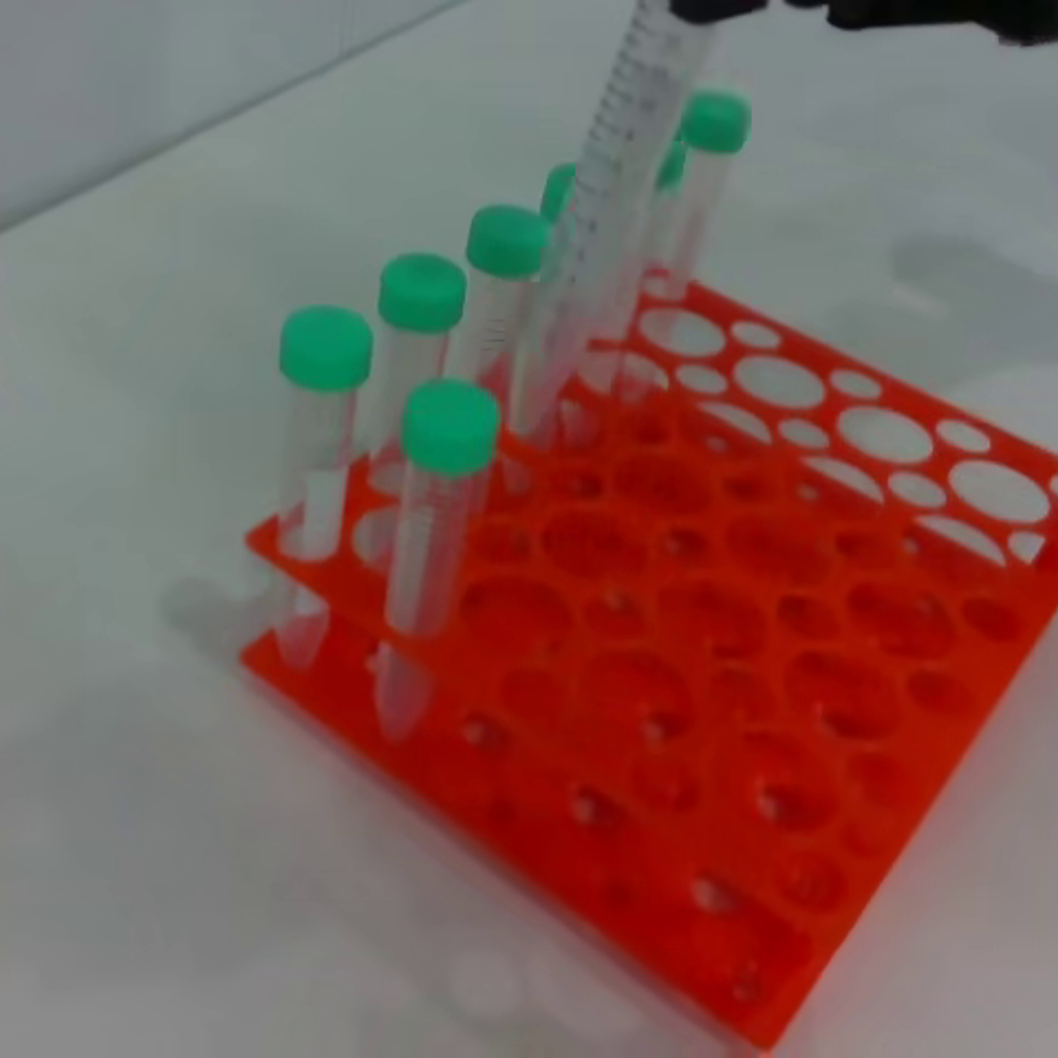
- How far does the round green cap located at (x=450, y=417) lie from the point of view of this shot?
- about 11 inches
